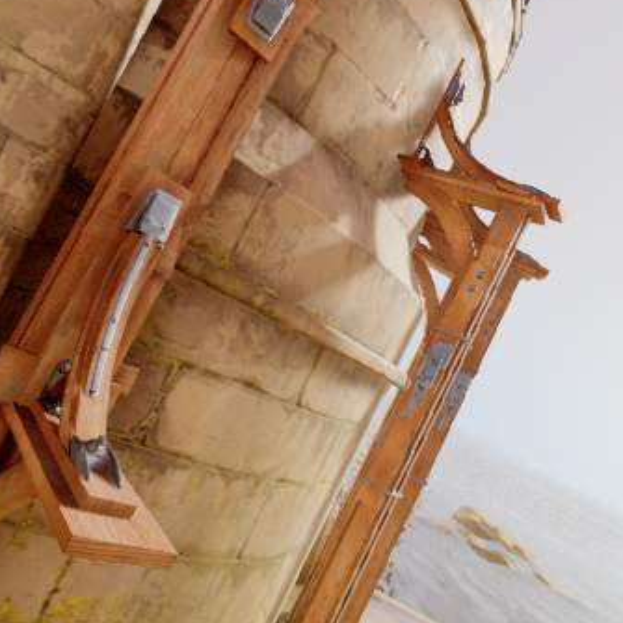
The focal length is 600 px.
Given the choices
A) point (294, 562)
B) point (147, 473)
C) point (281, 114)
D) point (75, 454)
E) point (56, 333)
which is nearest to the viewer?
point (75, 454)

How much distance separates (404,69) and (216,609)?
4.28m

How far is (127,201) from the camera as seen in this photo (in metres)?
2.81

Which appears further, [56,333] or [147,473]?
[147,473]

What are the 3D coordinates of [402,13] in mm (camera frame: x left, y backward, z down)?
(-703, -4437, -2264)

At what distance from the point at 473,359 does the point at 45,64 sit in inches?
175

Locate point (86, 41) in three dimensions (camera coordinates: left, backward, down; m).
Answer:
(1.13, -3.03, -1.37)

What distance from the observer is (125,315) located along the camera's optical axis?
2.80 meters

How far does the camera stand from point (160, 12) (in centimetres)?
375

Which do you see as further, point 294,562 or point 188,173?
point 294,562

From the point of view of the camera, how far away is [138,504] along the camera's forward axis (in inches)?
89.0

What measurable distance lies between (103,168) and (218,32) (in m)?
1.00

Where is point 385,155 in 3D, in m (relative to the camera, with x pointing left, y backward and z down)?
(-0.61, -4.74, -1.26)

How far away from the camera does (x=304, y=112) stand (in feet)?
13.7

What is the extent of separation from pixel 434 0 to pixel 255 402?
3.39 metres

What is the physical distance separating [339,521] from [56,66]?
6.09m

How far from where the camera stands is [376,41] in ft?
14.3

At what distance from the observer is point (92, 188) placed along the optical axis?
3331 millimetres

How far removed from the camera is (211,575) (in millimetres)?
4183

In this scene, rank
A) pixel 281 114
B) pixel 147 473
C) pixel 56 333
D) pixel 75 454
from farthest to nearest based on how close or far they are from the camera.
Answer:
1. pixel 281 114
2. pixel 147 473
3. pixel 56 333
4. pixel 75 454

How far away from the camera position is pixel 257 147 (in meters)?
3.75

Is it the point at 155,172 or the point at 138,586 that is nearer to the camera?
the point at 155,172

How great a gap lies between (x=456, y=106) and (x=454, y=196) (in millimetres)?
869
